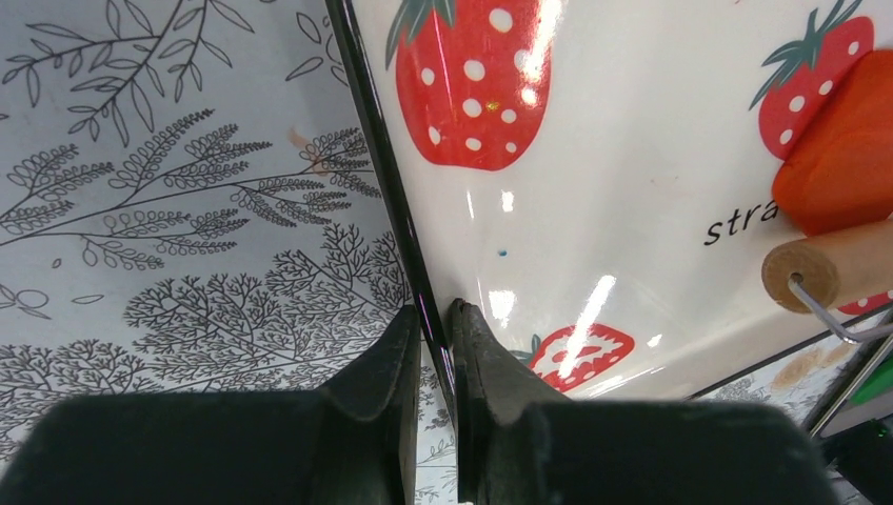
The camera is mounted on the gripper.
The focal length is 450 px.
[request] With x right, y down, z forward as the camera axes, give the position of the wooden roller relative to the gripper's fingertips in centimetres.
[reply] (15.3, -1.7, 2.3)
